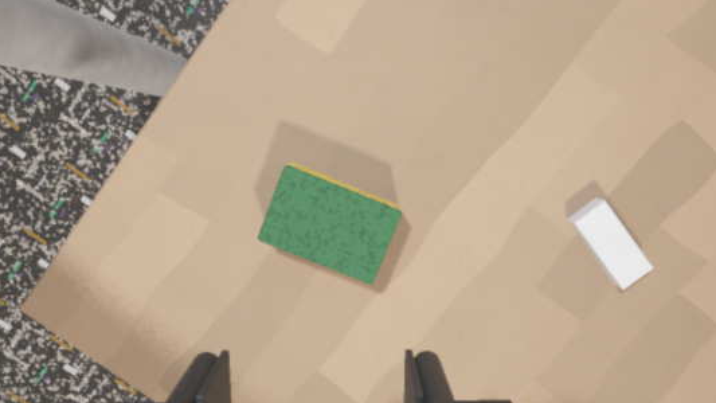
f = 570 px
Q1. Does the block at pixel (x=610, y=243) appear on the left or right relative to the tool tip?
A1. Right

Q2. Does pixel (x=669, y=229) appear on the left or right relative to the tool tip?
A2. Right

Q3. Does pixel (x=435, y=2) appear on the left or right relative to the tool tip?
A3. Right

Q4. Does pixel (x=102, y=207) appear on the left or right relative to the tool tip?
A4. Left

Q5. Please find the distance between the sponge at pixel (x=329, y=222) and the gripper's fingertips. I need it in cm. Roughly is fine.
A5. 24 centimeters

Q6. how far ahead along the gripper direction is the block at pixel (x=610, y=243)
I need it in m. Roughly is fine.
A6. 0.26 meters

